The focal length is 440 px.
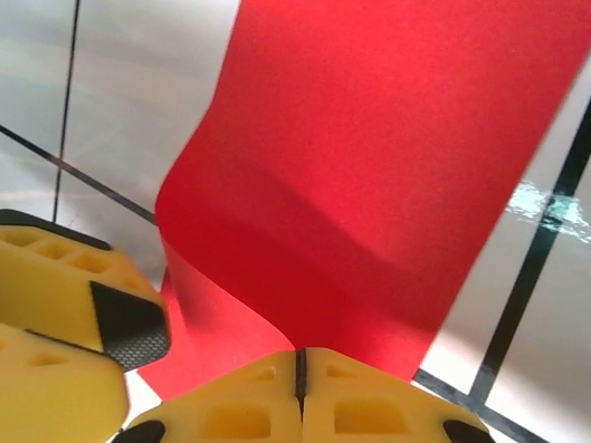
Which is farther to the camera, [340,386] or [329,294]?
[329,294]

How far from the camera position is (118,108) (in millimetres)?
176

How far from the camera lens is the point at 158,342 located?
120mm

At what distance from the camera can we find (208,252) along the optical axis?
15.1cm

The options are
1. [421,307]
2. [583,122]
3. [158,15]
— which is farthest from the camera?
[158,15]

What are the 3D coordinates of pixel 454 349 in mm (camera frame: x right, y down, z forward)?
(38, 31, 106)

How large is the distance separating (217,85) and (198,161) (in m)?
0.026

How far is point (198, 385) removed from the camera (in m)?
0.160

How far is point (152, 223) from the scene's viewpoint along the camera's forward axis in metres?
0.170

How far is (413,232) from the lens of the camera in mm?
109

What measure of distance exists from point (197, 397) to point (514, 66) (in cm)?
9.0

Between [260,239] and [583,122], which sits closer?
[583,122]

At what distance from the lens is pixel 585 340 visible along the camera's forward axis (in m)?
0.090

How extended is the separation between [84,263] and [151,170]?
50mm

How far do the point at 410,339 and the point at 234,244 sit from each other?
0.206ft

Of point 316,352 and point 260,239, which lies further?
point 260,239

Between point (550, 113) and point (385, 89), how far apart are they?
37 mm

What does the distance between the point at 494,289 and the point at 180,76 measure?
0.395 feet

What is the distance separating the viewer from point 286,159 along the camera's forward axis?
0.130 m

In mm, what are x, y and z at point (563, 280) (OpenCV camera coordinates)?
(55, 12, 91)

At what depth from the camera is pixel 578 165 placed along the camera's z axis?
8.8cm

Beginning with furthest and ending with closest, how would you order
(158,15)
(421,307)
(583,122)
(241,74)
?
(158,15) > (241,74) > (421,307) > (583,122)

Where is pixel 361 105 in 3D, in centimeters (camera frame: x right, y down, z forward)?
(1.7, -3.0, 11.4)
